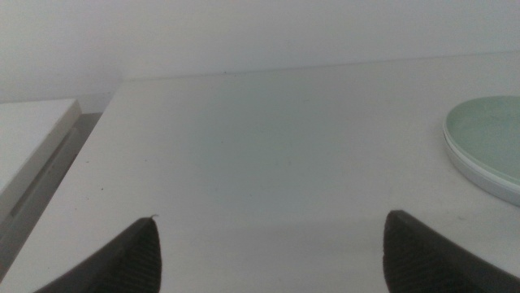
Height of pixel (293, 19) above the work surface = 7.9 centimeters
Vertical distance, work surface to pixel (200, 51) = 4.0 centimeters
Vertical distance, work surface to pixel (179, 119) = 0.0 centimeters
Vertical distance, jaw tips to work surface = 13.9 centimeters
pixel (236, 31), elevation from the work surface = 6.7 centimeters
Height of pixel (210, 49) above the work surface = 4.2 centimeters
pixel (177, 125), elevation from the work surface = 0.0 centimeters
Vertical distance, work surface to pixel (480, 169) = 2.3 centimeters
